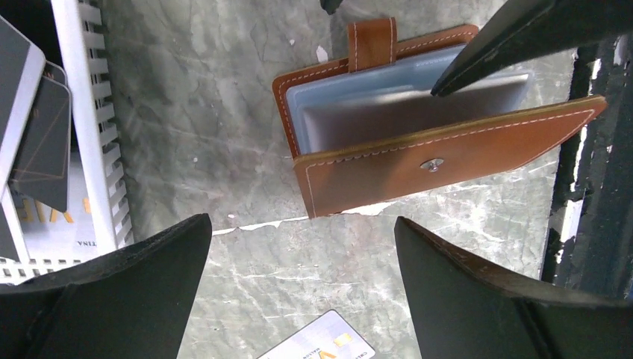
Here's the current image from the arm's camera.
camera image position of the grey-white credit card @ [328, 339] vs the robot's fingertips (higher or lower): lower
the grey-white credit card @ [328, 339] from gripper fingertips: 0.11 meters
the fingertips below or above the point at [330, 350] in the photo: above
